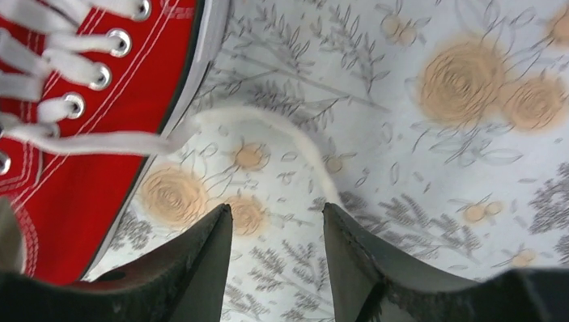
**Distance of pixel 371,82 relative to pixel 104,86? (in centimetres)**
roughly 12.6 centimetres

**From the camera's viewpoint, is pixel 86,252 closer in than pixel 104,86? (yes/no)**
no

**Work out how far pixel 136,226 is from the camera's viewpoint. (in centimetres)**
roughly 21.8 centimetres

**Tell me the distance from the camera to pixel 371,82. (in centimetres)**
roughly 18.3 centimetres

**Depth of pixel 256,222 from the viewer? (in centimetres)**
roughly 21.4 centimetres

**How far is pixel 219,269 from me, looking through this camera? (in centimetres)**
roughly 11.8 centimetres

**Does pixel 117,212 fall at a range of less than 10 centimetres from the camera? (yes/no)**
no

**Now find how far pixel 136,226 is from pixel 256,222. (in centimetres)**
roughly 7.7 centimetres

